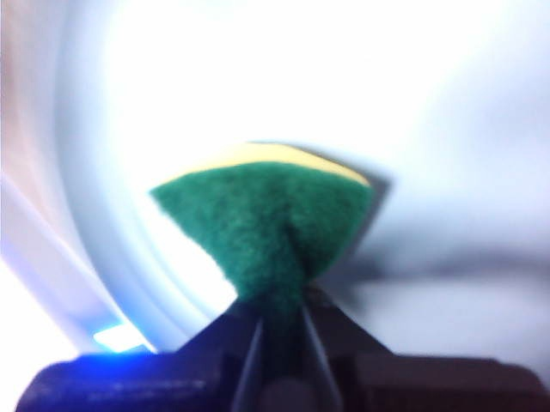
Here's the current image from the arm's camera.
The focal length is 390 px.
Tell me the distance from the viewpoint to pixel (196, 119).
Approximately 127 millimeters.
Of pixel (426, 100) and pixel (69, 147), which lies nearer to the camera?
Pixel (426, 100) is closer to the camera.
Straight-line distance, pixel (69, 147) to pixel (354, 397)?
140 millimeters
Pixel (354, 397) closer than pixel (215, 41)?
yes
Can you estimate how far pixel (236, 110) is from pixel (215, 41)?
It's about 20 millimeters.
